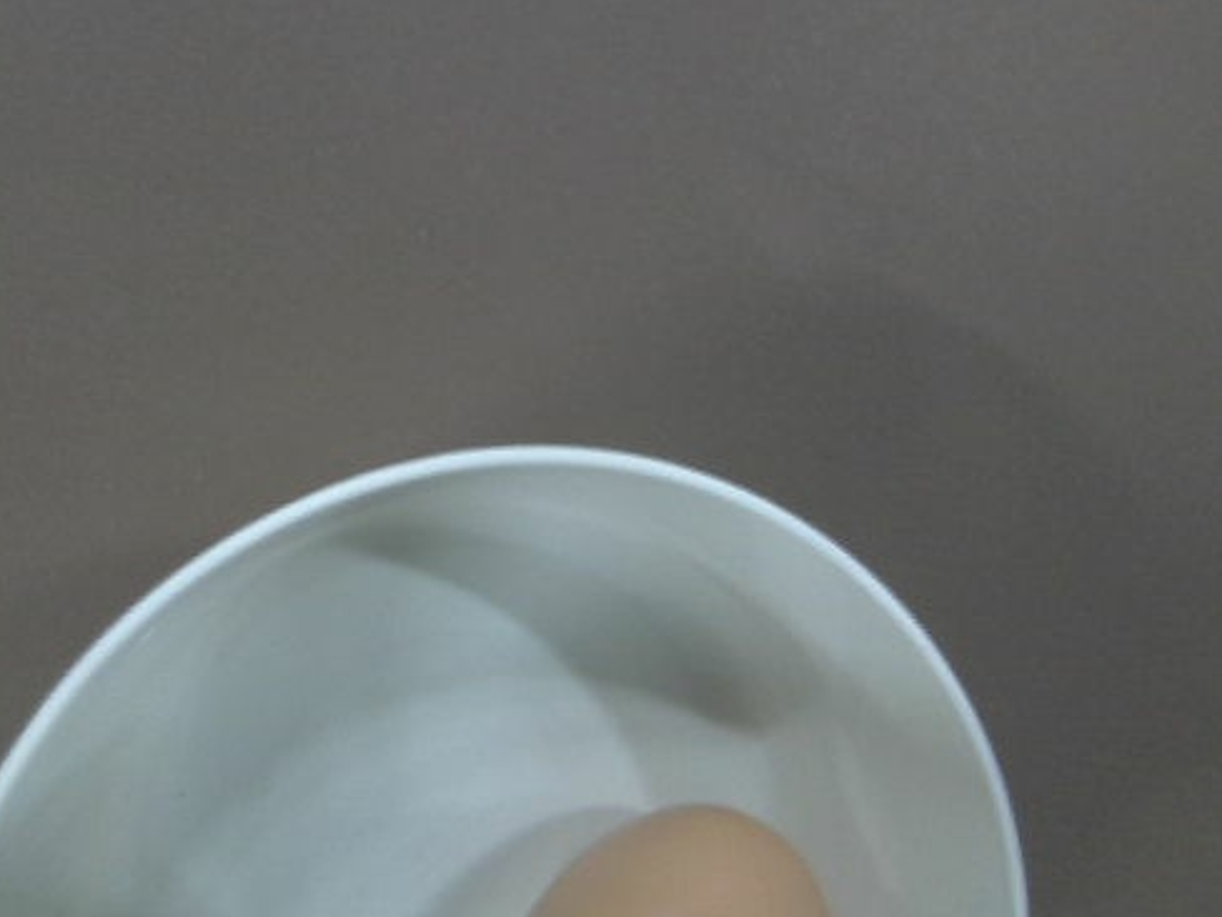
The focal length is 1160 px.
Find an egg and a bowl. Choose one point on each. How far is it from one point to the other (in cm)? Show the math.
Egg: at (679, 888), depth ≈ 14.6 cm
Bowl: at (494, 467), depth ≈ 13.9 cm
Gap in the image plane ≈ 5.8 cm
Depth gap = 14.6 - 13.9 = 0.7 cm
Total distance = √(gap in the image plane² + depth gap²) = √(5.8² + 0.7²) = 5.8 cm
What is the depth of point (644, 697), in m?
0.168
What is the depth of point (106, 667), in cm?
14.1
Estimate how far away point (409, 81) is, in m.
0.166
